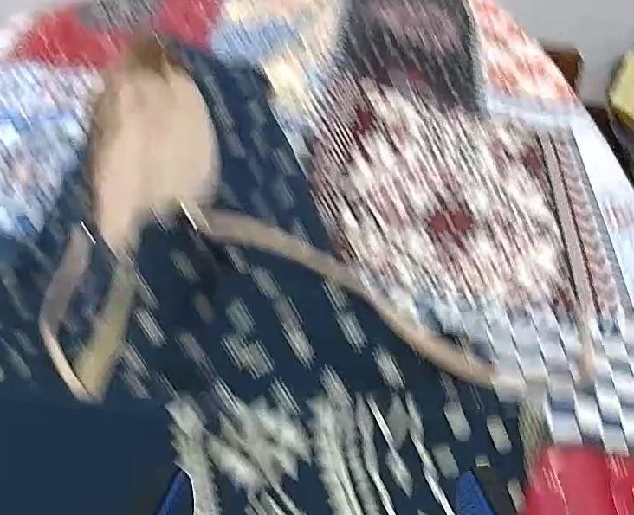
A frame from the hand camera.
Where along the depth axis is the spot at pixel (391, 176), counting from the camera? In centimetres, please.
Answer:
41.3
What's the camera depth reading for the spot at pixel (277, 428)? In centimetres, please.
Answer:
23.1
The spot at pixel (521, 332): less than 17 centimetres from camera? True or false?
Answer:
False
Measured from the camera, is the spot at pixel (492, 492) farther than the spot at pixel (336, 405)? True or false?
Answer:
False
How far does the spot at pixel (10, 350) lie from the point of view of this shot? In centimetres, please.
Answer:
28.1
